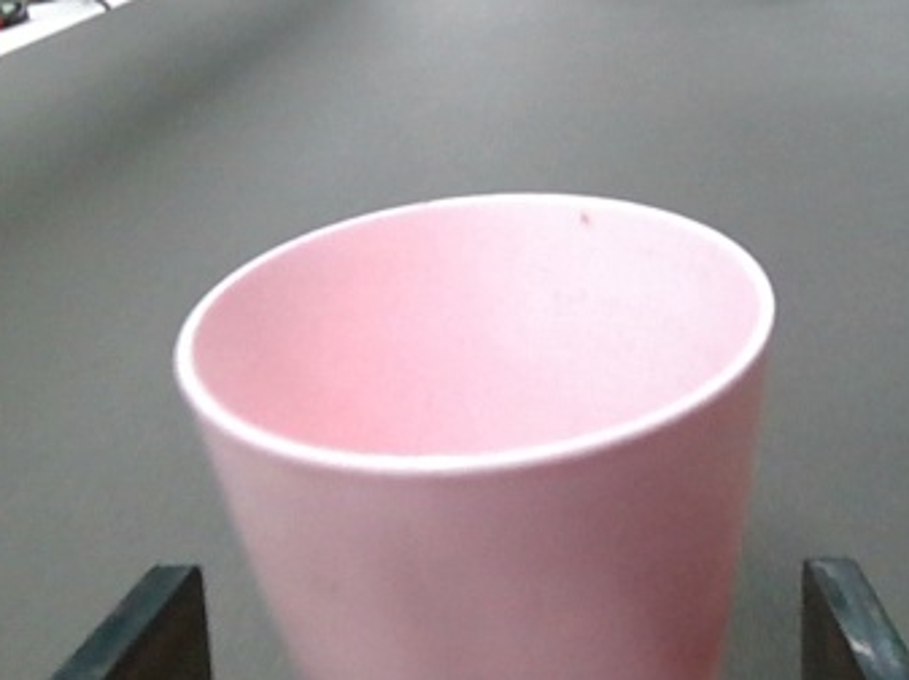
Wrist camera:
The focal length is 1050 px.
- Determine whether the pink cup is within 3 inches of the end-effector fingertips. (Y/N)
- Y.
